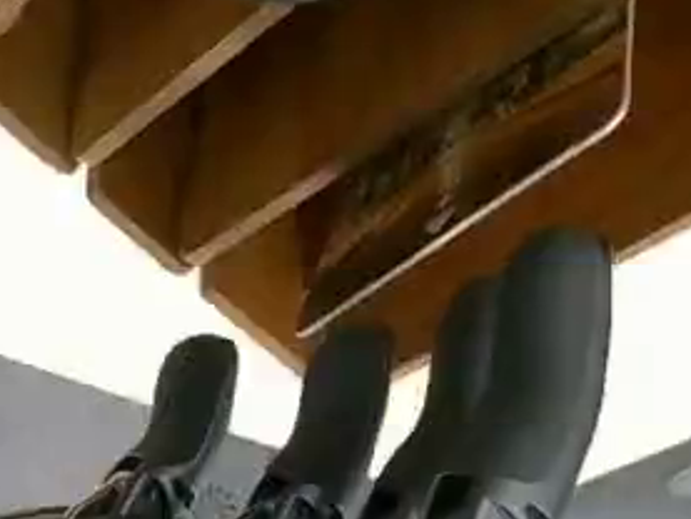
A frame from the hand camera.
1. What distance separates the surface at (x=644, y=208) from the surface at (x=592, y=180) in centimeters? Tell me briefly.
About 1.3 cm apart.
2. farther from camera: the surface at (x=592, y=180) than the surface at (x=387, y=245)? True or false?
True
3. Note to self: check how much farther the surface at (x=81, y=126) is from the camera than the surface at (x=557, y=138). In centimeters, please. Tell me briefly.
By about 5.4 cm.
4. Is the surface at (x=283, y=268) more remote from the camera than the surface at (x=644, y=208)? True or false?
True
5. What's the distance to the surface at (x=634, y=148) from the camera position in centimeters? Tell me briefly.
Maybe 17.7 cm.
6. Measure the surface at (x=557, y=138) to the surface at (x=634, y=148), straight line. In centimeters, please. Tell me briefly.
Just about 4.9 cm.
